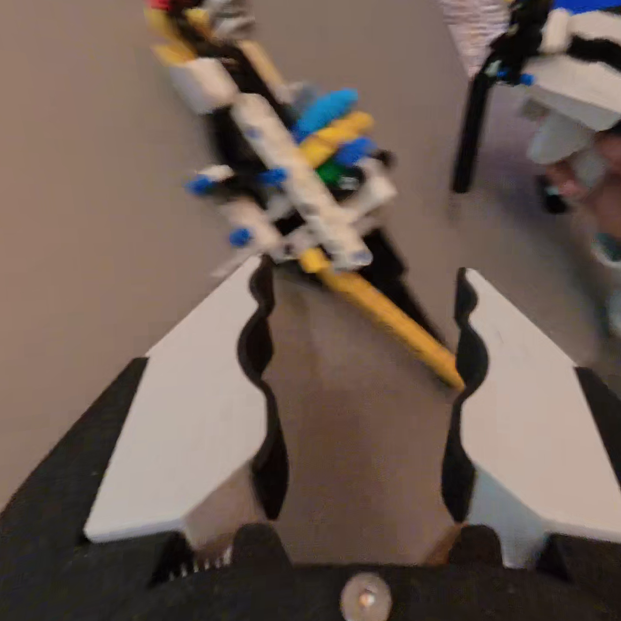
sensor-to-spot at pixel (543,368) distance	8.4 cm
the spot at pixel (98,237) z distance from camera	15.8 cm
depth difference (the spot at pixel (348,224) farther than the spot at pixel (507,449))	9.4 cm
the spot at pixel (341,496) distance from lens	18.4 cm
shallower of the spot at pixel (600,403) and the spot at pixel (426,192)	the spot at pixel (600,403)
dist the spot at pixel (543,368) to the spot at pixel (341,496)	12.5 cm
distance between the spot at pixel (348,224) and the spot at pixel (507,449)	11.1 cm
